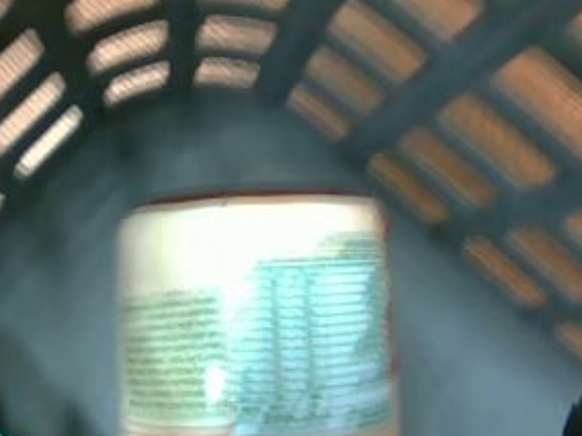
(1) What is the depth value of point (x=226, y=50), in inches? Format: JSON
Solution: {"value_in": 6.4}
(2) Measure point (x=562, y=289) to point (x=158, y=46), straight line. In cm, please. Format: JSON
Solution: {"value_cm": 11.4}
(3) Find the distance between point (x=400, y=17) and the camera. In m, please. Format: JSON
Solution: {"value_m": 0.124}
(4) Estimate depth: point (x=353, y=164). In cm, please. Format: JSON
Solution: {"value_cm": 19.2}
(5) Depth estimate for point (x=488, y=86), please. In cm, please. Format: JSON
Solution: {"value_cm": 12.4}
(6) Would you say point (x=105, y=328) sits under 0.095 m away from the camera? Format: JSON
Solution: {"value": false}
